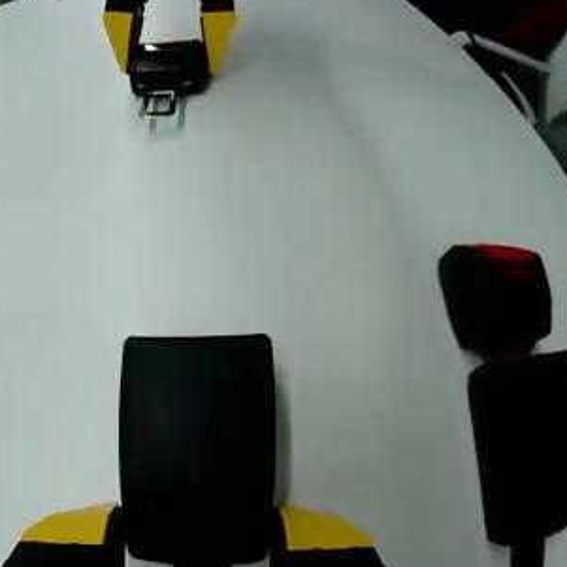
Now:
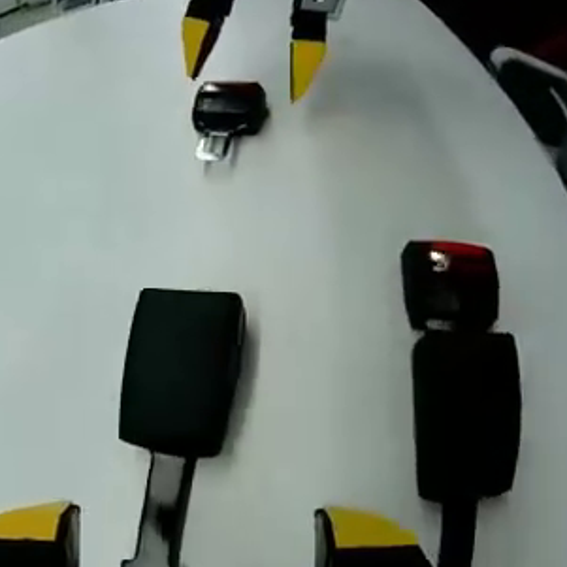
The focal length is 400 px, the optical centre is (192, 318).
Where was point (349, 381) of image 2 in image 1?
[400, 424]
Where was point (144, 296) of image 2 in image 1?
[132, 347]
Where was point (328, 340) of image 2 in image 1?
[370, 376]
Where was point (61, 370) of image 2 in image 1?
[23, 446]
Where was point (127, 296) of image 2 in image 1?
[99, 339]
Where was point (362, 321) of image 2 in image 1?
[404, 347]
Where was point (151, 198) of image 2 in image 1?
[116, 204]
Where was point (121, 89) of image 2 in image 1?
[65, 76]
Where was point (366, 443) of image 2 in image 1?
[426, 495]
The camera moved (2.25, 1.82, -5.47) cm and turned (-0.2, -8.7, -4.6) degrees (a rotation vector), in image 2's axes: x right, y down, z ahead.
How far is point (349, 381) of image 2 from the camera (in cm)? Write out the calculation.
Same point in image 1: (400, 424)
Lens distortion: too large to triangulate
Depth: about 17.9 cm
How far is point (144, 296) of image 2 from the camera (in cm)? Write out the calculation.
Same point in image 1: (132, 347)
Lens distortion: small
Without the rotation = (132, 347) rotated by (0.2, 8.7, 4.6) degrees = (191, 343)
Parallax in x = 191 - 144 = 47 px
Pixels from centre = 191 - 192 = -1 px
Depth = (focal length * move right - pixels from centre * move ahead) / parallax = (400 * 2.25 - (-1) * (-5.47)) / 47 = (900 - 5.47) / 47 = 894.53 / 47 = 19.0 cm
